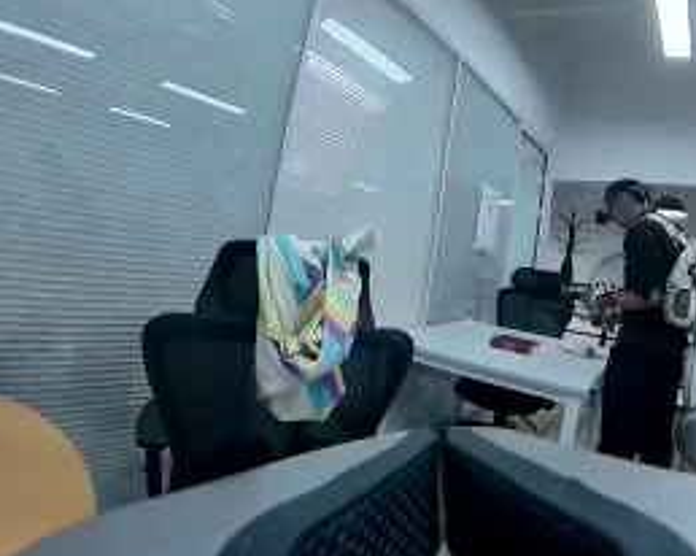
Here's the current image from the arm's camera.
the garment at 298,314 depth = 25.4 inches
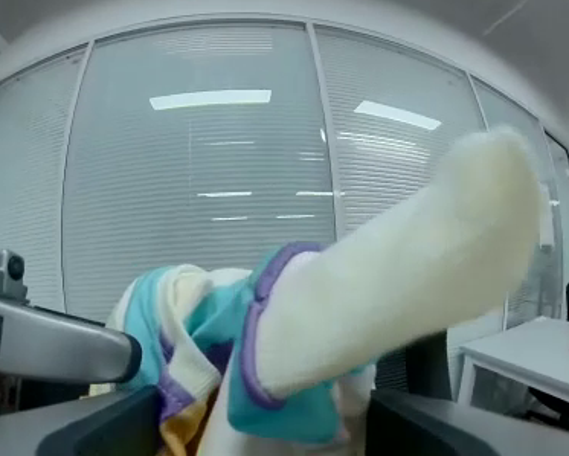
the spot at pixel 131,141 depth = 29.2 inches
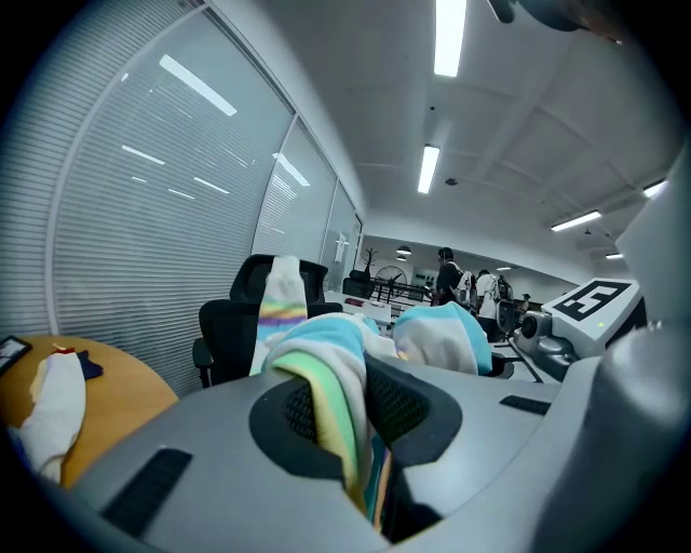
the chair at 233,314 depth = 15.2 inches
